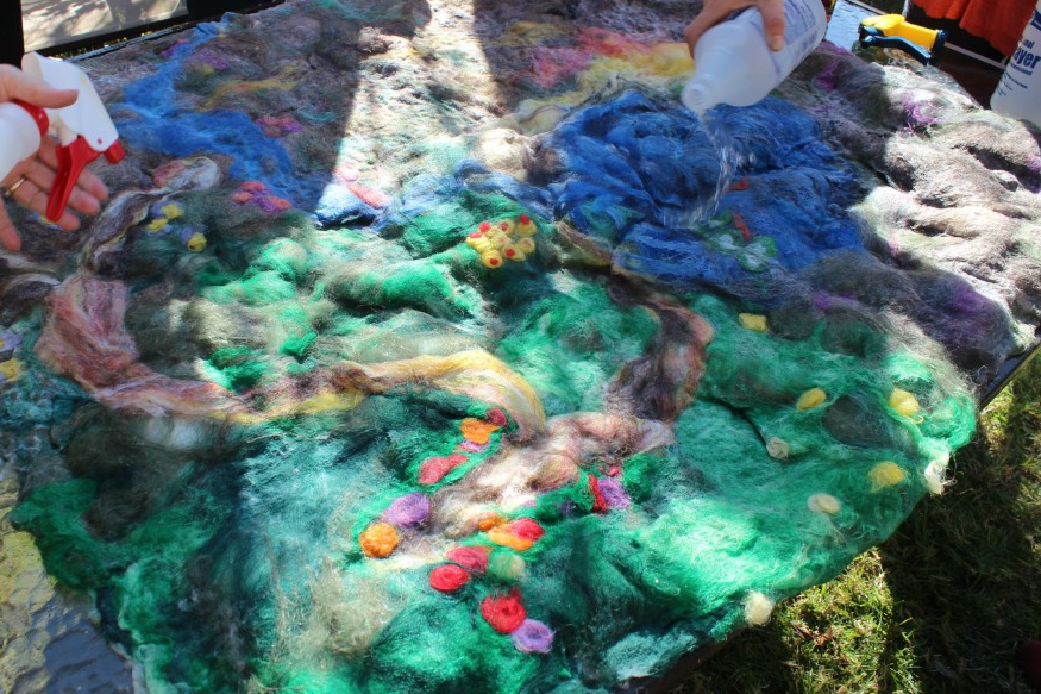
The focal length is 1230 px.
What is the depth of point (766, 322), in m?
0.979
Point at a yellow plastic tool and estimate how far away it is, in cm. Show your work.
Pixel: (901, 36)
Endpoints: (859, 26), (942, 45)
Span in pixels = √((942 - 859)² + (45 - 26)²) = 85 px
Real span ≈ 9.3 cm
Distance from the camera = focal length × real span / span in pixels = 1230 × 9.3 / 85 = 134.6 cm
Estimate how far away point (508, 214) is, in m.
1.018
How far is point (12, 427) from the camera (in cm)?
86.5
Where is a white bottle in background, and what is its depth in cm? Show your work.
Pixel: (750, 54)
Endpoints: (683, 102), (822, 2)
Span in pixels = √((822 - 683)² + (102 - 2)²) = 171 px
Real span ≈ 14.8 cm
Distance from the camera = focal length × real span / span in pixels = 1230 × 14.8 / 171 = 106.5 cm
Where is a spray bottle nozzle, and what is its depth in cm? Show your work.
Pixel: (74, 127)
Endpoints: (60, 218), (64, 63)
Span in pixels = √((64 - 60)² + (218 - 63)²) = 155 px
Real span ≈ 11.4 cm
Distance from the camera = focal length × real span / span in pixels = 1230 × 11.4 / 155 = 90.5 cm
